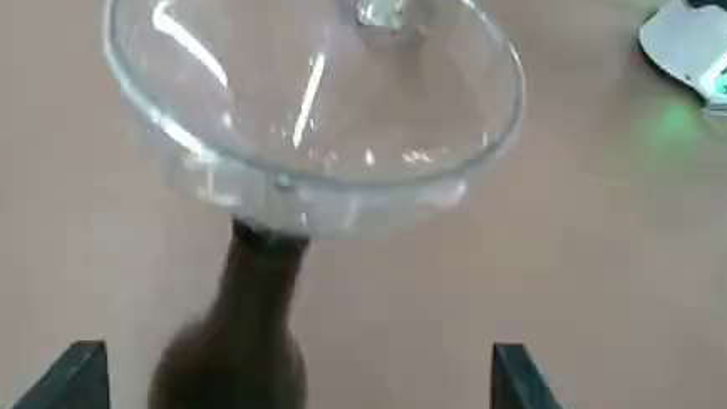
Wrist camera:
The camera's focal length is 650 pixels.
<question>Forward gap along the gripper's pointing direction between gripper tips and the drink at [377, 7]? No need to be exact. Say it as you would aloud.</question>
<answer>nine centimetres</answer>
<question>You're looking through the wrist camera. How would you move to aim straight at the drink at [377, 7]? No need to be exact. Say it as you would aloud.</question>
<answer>two centimetres right; nine centimetres up</answer>
